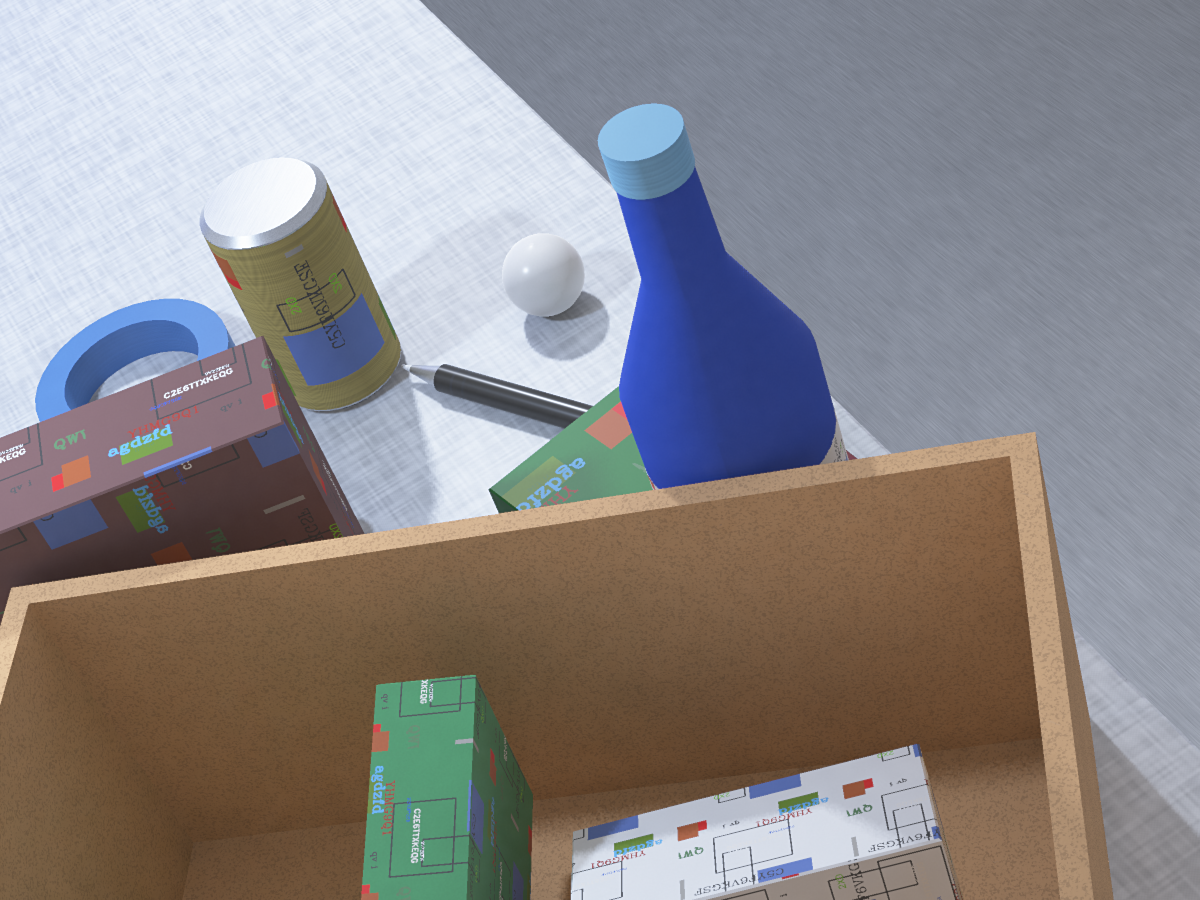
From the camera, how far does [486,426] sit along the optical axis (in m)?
1.14

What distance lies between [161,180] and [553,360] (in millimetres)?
335

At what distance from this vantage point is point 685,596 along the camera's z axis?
867mm

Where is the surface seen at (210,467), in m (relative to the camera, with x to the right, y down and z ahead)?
(-0.152, 0.007, 0.890)

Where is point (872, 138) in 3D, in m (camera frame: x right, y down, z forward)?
(0.284, -0.324, 2.374)

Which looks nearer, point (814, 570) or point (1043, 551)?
point (1043, 551)

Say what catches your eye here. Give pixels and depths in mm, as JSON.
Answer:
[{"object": "can", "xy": [301, 281], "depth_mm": 1114}]

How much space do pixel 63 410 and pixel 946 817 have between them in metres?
0.54

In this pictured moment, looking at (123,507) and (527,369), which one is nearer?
(123,507)

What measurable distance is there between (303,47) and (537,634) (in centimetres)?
64.7

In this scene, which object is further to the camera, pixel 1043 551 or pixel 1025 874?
pixel 1025 874

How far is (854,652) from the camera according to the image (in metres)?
0.89

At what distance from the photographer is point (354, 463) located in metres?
1.15

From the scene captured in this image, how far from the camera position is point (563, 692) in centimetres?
91.3

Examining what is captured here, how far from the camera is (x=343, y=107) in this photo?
1.37 metres

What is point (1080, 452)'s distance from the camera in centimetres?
200.2

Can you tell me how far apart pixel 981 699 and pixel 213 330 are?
0.50 metres

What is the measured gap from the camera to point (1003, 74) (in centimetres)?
238.9
